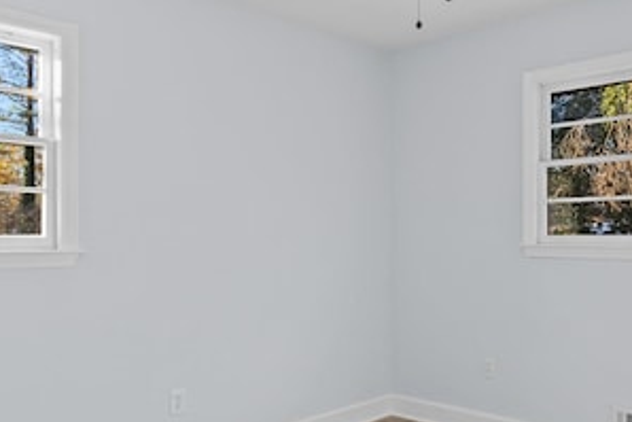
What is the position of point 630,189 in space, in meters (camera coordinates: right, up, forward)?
(1.77, 0.13, 3.28)

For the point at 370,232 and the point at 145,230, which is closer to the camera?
the point at 145,230

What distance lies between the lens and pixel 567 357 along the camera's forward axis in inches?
136

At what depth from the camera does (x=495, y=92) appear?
3.95 meters

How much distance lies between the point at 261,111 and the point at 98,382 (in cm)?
173

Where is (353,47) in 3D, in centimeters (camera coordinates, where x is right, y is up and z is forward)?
(28, 113, 447)

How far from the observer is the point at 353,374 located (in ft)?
14.2

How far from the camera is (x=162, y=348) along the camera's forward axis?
3.50 metres

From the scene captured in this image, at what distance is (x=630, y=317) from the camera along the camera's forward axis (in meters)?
3.16

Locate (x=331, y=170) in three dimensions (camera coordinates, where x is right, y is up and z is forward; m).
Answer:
(0.13, 0.26, 4.30)

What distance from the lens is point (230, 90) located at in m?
3.83

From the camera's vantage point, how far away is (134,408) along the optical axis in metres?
3.39

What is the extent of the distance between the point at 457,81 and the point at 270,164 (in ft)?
4.46

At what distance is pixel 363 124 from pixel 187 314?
1.79 m

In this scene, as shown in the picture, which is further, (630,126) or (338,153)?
(338,153)

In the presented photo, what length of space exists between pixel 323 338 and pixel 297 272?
0.48m

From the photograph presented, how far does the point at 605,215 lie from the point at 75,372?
9.40 feet

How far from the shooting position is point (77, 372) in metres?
3.24

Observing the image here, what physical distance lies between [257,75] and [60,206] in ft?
4.42

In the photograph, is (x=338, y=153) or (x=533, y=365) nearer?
(x=533, y=365)

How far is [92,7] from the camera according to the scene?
338cm
